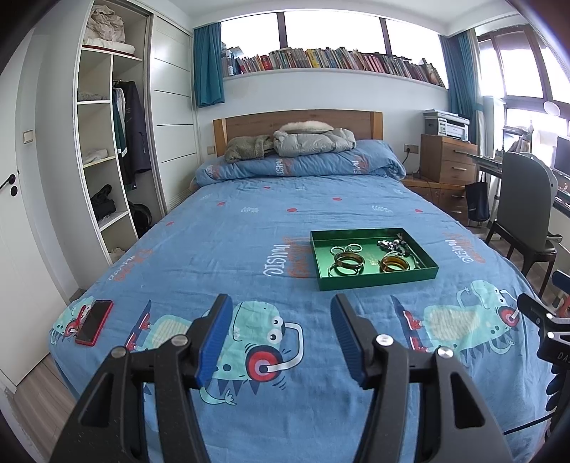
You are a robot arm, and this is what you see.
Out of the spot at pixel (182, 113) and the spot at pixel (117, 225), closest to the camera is the spot at pixel (117, 225).
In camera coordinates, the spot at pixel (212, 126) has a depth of 186 centimetres.
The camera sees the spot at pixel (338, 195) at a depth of 105 centimetres.
